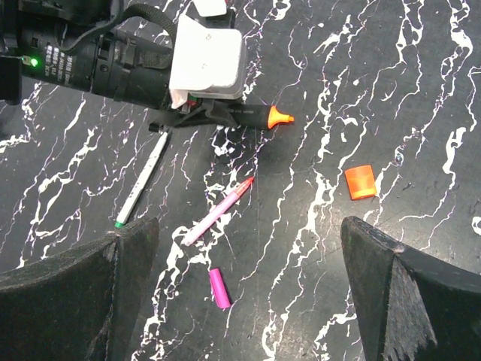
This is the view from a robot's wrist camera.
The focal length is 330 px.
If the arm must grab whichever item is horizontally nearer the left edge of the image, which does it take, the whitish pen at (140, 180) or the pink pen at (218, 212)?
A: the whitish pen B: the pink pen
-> A
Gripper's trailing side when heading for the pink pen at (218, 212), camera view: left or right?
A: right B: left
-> A
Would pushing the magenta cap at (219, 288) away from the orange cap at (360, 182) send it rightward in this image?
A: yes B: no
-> B
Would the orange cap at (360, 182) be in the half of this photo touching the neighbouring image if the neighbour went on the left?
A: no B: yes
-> A
